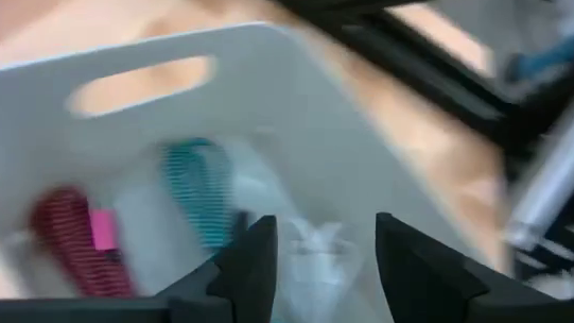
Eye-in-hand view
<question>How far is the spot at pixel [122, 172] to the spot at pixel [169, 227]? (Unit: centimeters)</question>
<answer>Looks like 3.7 cm.</answer>
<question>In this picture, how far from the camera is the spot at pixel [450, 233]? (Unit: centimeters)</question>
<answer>Approximately 15.0 cm.</answer>
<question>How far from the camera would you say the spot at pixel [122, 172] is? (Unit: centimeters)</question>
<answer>About 17.3 cm.</answer>
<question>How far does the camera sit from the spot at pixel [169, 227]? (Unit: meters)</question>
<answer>Around 0.167 m.</answer>
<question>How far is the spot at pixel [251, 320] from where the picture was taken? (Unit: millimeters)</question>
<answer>Its depth is about 67 mm.</answer>
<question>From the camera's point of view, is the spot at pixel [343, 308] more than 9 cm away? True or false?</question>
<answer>true</answer>
